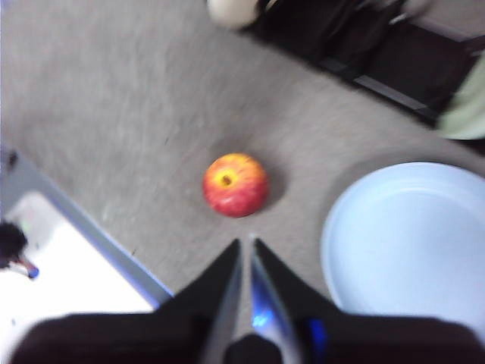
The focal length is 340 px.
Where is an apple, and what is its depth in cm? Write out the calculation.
Pixel: (236, 184)
Opposite edges: (202, 185), (268, 185)
Size in the image = 268 − 202 = 66 px
True size ≈ 7.4 cm
Depth = focal length × true size / size in the image = 340 × 7.4 / 66 = 38.1 cm
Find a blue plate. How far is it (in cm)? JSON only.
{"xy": [409, 243], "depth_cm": 36.4}
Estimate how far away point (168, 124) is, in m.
0.483
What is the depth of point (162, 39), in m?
0.527
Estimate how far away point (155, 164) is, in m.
0.472
